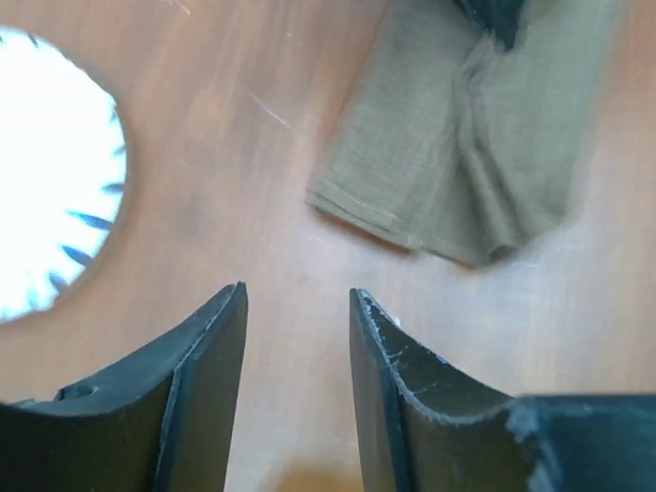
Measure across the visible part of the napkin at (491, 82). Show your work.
Actual size: about 15.1 cm
Endpoints: (379, 32), (590, 127)
Size in the image = sqrt((590 - 379)^2 + (127 - 32)^2) = 231 px
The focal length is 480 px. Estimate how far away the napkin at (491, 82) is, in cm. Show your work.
Distance from the camera = focal length * actual size / size in the image = 480 * 15.1 / 231 = 31.4 cm
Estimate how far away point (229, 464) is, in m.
0.279
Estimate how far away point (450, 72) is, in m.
0.322
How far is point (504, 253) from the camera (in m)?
0.289
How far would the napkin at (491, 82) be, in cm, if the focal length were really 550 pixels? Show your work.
Distance from the camera = focal length * actual size / size in the image = 550 * 15.1 / 231 = 36.0 cm
